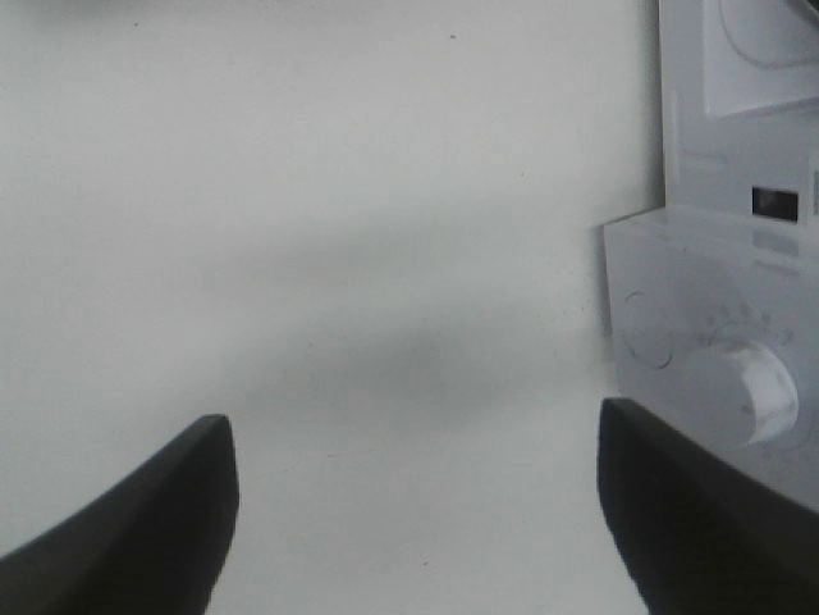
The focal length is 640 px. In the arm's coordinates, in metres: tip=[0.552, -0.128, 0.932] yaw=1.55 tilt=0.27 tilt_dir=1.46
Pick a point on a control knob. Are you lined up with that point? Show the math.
Control knob: at (755, 386)
Where the gripper would land: (290, 202)
Gap right in the image ~ 0.138 m
Gap up in the image ~ -0.038 m
Image right, in the arm's axes = (cos(yaw), sin(yaw)) = (cos(1.55), sin(1.55)) = (0.021, 1.000)
Image up, in the arm's axes = (-sin(yaw), cos(yaw)) = (-1.000, 0.021)
Move = gap right * image right + gap up * image up = 0.138 * (0.021, 1.000) + (-0.038) * (-1.000, 0.021) = (0.041, 0.137) m
Goal = tip + move = (0.552, -0.128) + (0.041, 0.137) = (0.593, 0.009) m
Distance to move = sqrt(0.041**2 + 0.137**2) = 0.143 m
Lined up (within 0.02 m)? 0.143 >= 0.02, so no
